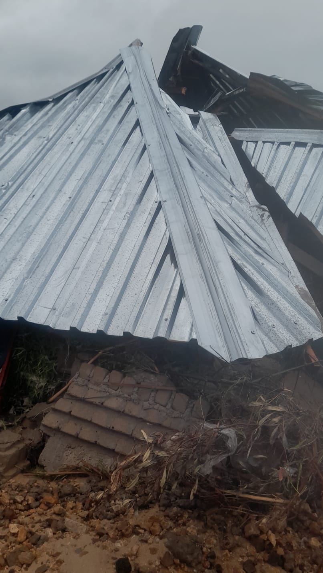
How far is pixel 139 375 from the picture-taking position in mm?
3228

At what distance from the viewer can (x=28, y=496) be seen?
9.11ft

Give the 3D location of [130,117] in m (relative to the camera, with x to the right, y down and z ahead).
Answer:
(-0.40, -2.23, 5.17)

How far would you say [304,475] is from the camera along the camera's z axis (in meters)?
2.60

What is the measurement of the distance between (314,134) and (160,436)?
4382mm

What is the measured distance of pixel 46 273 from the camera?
11.6ft

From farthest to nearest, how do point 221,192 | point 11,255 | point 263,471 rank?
point 221,192 > point 11,255 > point 263,471

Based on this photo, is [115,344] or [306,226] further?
[306,226]

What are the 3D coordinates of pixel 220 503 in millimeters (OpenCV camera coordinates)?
(381, 1408, 2566)

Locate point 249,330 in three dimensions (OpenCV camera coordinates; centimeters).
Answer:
(70, 35, 315)

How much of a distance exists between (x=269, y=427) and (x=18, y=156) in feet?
14.4

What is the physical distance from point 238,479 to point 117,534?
86 centimetres

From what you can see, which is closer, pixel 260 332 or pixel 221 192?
pixel 260 332

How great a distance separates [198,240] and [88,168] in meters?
1.78

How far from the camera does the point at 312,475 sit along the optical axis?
2589mm

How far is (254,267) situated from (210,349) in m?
1.21

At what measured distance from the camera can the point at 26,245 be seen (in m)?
3.79

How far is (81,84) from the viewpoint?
19.8 ft

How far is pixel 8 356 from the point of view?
370 centimetres

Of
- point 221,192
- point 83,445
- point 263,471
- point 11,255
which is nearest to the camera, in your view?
point 263,471

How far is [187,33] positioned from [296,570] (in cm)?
832

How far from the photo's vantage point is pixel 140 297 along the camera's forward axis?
323 centimetres

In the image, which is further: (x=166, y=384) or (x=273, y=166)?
(x=273, y=166)
